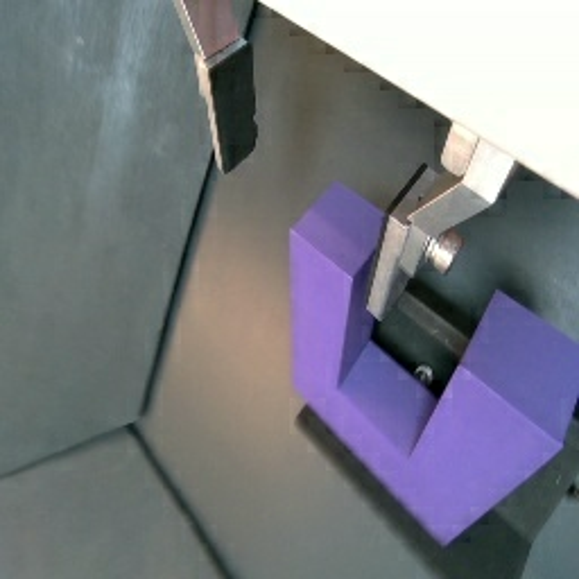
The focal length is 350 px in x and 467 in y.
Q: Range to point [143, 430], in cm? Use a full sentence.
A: Looking through the camera, point [143, 430] is about 34.3 cm away.
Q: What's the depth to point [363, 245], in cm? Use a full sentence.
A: The camera is separated from point [363, 245] by 13.2 cm.
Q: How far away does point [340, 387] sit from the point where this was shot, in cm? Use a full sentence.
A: Along the camera's viewing axis, point [340, 387] is 17.4 cm out.
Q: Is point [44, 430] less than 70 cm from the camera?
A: Yes
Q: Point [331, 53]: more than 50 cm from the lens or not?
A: No
